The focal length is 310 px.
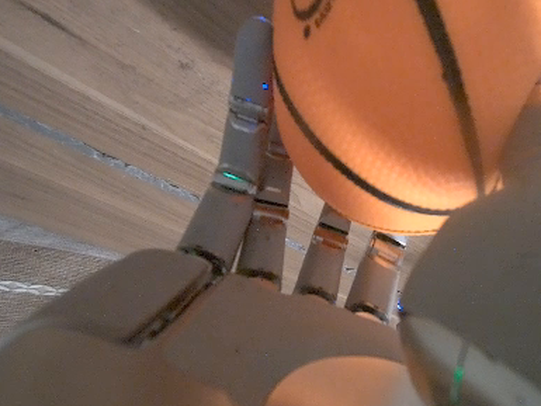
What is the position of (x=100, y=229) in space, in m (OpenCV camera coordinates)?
(-0.205, 0.033, 0.455)

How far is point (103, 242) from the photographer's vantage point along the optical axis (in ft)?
1.611

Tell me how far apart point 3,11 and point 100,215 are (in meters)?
0.240

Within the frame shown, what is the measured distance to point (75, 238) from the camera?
0.499 metres

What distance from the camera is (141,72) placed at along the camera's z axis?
219 mm

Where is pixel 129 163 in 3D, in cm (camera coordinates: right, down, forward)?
(-11.5, -3.0, 30.7)

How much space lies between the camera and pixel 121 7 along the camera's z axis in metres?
0.187

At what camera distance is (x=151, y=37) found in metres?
0.196

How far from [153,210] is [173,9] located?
0.754 ft

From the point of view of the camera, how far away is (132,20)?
0.627ft

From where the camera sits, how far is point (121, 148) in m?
0.292

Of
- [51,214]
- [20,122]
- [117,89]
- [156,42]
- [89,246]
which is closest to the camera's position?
[156,42]

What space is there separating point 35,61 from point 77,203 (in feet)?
0.646

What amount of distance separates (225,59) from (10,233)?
0.424m

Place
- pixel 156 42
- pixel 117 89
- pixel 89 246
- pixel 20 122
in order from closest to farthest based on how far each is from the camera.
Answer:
pixel 156 42, pixel 117 89, pixel 20 122, pixel 89 246

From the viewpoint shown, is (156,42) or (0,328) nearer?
(156,42)

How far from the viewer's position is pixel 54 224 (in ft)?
1.546

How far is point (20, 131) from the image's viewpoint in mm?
305

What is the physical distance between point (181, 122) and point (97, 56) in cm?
5.5

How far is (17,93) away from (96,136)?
4.8 centimetres

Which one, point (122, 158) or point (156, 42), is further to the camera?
point (122, 158)

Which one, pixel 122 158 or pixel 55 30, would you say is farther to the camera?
pixel 122 158

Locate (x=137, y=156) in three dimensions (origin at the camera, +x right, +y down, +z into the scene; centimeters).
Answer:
(-10.5, -3.5, 29.5)
